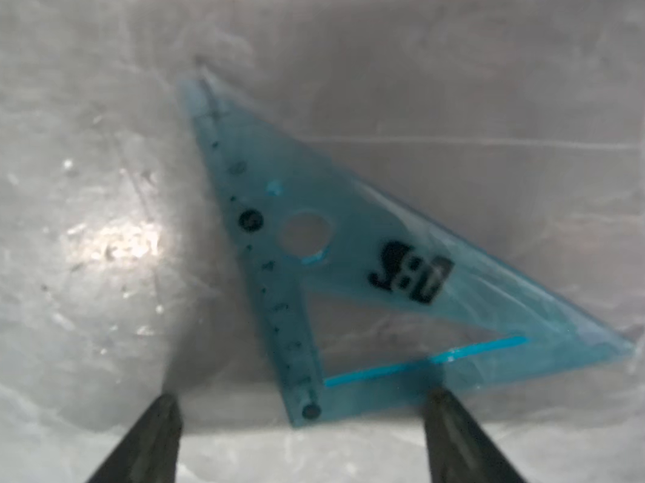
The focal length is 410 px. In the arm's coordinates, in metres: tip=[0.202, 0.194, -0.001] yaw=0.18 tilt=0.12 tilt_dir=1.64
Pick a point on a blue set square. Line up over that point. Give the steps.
Blue set square: pixel (353, 281)
Where the gripper would land: (294, 413)
Offset right in the picture ~ 0.012 m
Offset up in the picture ~ 0.036 m
Picture right, in the arm's axes = (cos(yaw), sin(yaw)) = (cos(0.18), sin(0.18)) = (0.984, 0.179)
Picture up, in the arm's axes = (-sin(yaw), cos(yaw)) = (-0.179, 0.984)
Move = offset right * picture right + offset up * picture up = 0.012 * (0.984, 0.179) + 0.036 * (-0.179, 0.984) = (0.005, 0.038) m
Target = tip + move = (0.202, 0.194) + (0.005, 0.038) = (0.207, 0.232) m
Length of the move = sqrt(0.005**2 + 0.038**2) = 0.038 m
Lined up before moving (within 0.02 m)? 0.038 >= 0.02, so no
